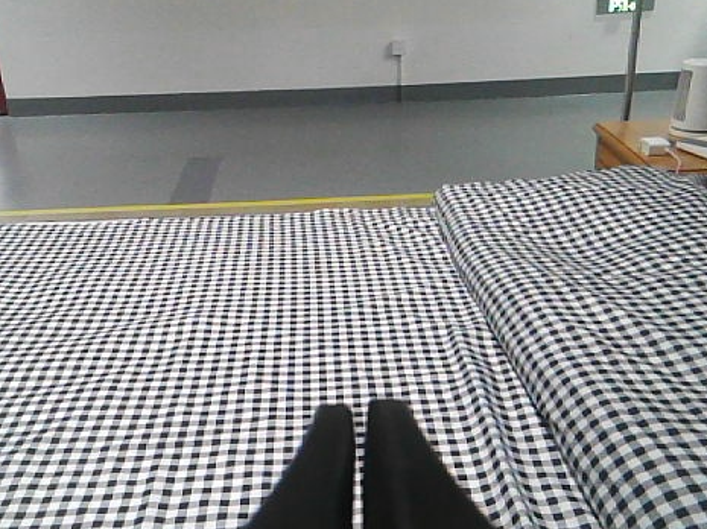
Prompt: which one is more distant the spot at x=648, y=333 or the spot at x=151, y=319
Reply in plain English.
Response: My answer is the spot at x=151, y=319.

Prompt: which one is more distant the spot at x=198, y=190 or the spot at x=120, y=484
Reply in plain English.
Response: My answer is the spot at x=198, y=190.

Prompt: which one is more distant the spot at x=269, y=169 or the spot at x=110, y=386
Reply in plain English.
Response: My answer is the spot at x=269, y=169.

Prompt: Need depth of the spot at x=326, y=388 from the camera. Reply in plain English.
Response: The depth is 37.0 inches.

